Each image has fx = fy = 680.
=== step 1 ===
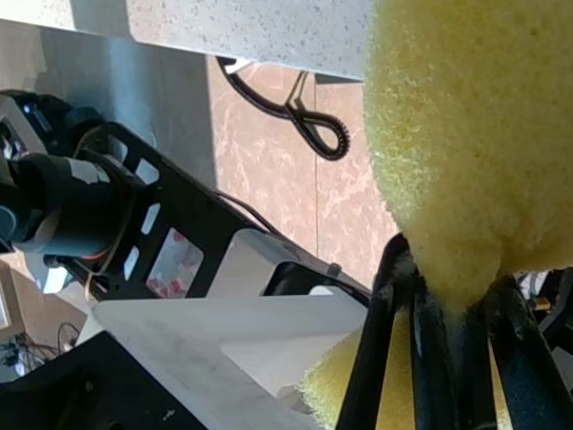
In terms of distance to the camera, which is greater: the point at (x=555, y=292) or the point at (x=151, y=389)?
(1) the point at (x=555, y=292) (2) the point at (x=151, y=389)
1
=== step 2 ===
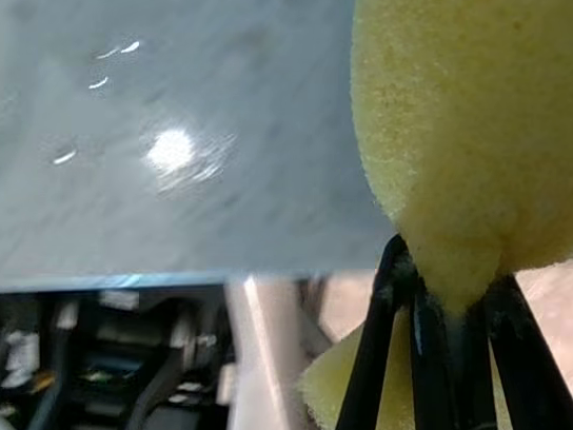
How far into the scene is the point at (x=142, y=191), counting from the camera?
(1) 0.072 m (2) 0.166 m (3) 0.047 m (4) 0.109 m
2
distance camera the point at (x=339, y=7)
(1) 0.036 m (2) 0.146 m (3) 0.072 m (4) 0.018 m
2
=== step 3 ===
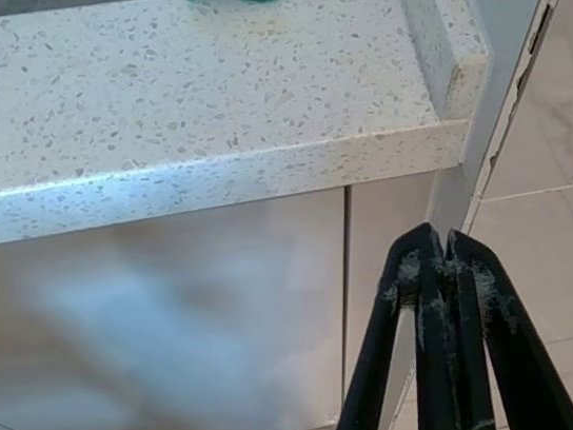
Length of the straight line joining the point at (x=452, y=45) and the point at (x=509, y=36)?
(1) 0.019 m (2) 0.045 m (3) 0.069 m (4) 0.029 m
4
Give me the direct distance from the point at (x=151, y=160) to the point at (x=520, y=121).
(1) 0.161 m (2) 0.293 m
1
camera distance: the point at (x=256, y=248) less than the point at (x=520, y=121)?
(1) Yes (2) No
2
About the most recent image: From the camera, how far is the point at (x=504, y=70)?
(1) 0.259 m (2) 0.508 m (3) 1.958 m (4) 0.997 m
1
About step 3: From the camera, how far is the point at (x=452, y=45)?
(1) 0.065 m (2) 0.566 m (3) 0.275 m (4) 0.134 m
3
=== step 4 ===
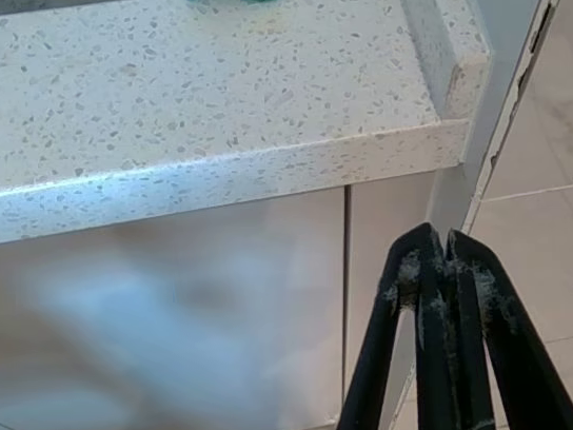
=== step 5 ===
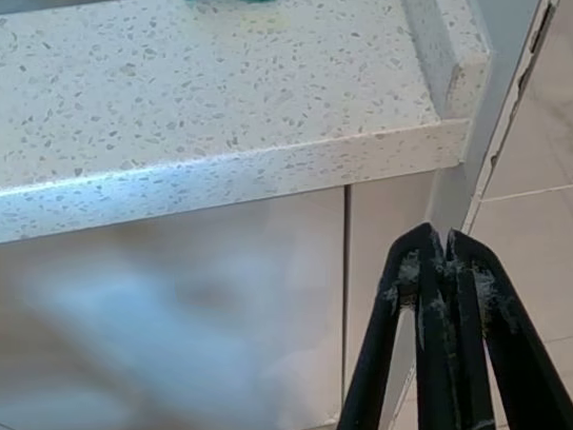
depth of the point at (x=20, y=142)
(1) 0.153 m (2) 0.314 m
2
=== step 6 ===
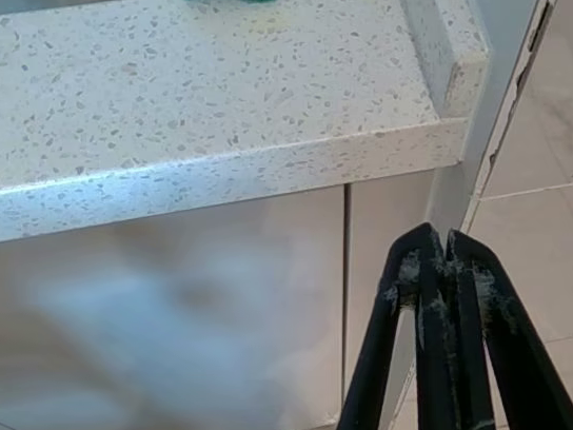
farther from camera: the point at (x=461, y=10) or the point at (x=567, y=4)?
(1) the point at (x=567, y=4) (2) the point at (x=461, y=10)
2
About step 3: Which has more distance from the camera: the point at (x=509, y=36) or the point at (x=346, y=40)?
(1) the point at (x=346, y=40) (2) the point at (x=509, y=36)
1
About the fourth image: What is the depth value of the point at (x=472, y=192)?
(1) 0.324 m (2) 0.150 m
1
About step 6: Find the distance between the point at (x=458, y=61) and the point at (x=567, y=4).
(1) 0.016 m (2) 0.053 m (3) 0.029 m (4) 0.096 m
2
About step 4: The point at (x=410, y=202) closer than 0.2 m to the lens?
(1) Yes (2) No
2
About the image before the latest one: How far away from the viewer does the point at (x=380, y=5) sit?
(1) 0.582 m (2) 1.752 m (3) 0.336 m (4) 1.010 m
3
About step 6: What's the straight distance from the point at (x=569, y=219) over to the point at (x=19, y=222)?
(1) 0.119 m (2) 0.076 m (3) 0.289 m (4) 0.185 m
3
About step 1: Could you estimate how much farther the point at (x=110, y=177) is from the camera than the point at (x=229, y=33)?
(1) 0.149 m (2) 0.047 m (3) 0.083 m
1
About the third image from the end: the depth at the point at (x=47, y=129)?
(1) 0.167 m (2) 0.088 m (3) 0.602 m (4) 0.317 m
4
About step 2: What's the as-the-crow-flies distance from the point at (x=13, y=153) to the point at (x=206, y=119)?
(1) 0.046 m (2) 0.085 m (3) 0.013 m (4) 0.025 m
1
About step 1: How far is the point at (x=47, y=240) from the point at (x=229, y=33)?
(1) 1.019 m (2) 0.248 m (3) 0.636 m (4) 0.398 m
2
